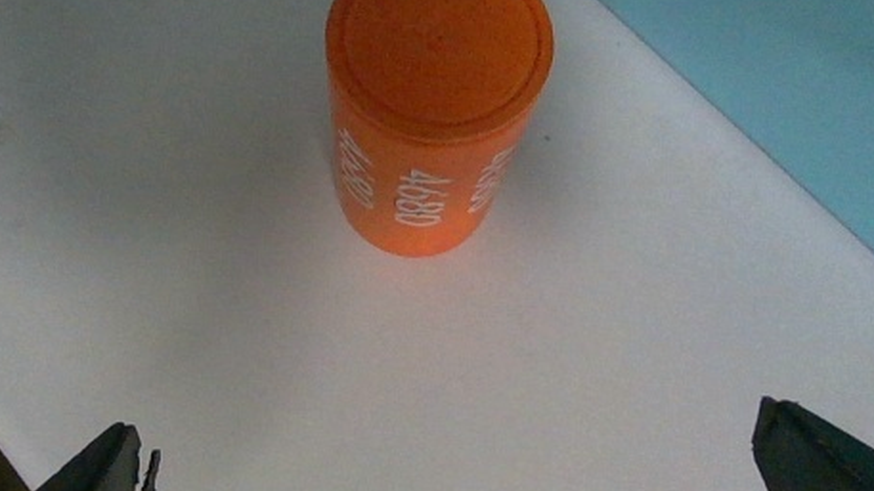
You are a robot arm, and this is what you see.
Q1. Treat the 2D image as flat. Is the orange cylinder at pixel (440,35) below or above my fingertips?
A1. In the 2D image, the orange cylinder at pixel (440,35) is above the fingertips.

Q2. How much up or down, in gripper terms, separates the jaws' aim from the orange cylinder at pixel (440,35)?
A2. Jog 3.0cm up.

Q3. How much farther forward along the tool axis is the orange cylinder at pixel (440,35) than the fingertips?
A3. 8.7cm ahead.

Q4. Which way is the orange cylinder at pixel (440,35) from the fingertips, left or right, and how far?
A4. That's 1.0cm to the right.

